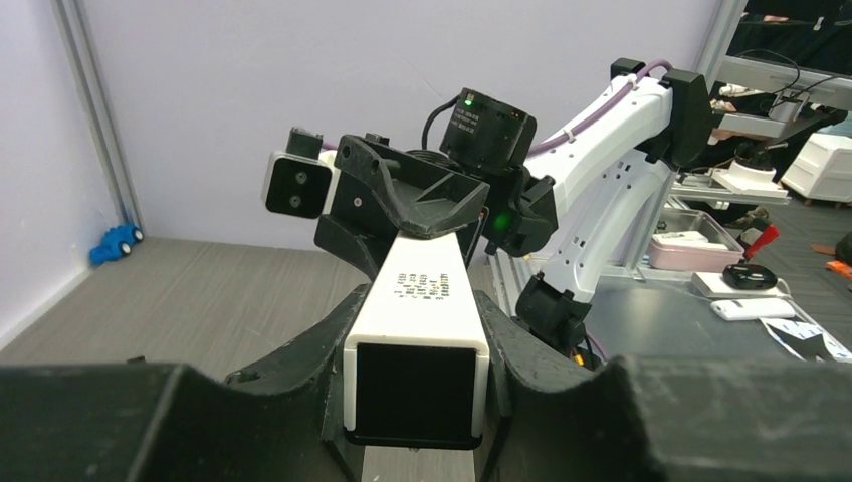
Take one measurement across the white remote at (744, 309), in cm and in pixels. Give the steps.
True size: about 14.8 cm
Edge pixels: (714, 311), (792, 307)
Size in pixels = sqrt((792 - 714)^2 + (311 - 307)^2) = 78 px
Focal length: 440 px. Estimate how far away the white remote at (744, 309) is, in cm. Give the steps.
Depth = focal length * true size / size in pixels = 440 * 14.8 / 78 = 83.5 cm
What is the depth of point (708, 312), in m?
0.786
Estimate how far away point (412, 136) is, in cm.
77.5
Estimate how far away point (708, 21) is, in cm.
67.8
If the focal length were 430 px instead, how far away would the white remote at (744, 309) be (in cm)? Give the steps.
Depth = focal length * true size / size in pixels = 430 * 14.8 / 78 = 81.6 cm
